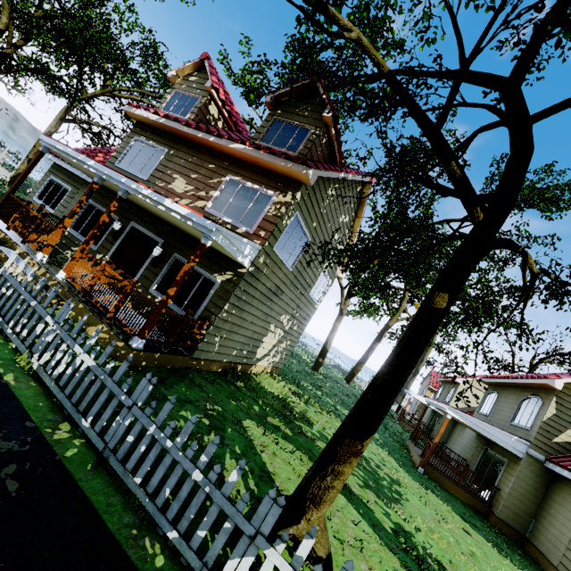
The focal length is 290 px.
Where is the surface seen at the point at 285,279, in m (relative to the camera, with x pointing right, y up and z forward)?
(-0.02, 0.21, 10.13)

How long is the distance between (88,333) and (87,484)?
3.98m

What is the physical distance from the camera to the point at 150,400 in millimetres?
5172

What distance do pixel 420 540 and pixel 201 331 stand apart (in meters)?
6.95

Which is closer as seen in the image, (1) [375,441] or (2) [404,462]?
(2) [404,462]

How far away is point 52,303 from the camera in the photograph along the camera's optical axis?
642cm

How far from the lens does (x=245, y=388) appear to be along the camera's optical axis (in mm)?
9188

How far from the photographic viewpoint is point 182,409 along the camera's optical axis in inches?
217

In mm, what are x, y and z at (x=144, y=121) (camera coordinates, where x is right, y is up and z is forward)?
(-5429, 6285, 10961)

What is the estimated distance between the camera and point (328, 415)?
12.2 meters

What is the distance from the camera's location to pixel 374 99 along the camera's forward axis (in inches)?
244

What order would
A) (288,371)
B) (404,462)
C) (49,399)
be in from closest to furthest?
(49,399) < (404,462) < (288,371)

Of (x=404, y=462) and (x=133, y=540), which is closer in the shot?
(x=133, y=540)

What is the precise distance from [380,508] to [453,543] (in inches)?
99.5

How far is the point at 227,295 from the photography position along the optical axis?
25.5 feet

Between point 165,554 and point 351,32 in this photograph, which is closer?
point 165,554

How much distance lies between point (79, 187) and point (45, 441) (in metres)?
12.9

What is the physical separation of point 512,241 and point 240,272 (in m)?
6.11

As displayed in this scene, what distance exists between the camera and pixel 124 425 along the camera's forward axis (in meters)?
3.48

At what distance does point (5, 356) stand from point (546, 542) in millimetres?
16660

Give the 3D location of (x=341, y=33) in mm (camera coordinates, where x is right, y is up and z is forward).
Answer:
(964, 4355, 4934)

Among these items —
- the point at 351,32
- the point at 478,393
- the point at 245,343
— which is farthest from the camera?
the point at 478,393

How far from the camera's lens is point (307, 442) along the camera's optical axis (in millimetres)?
7824
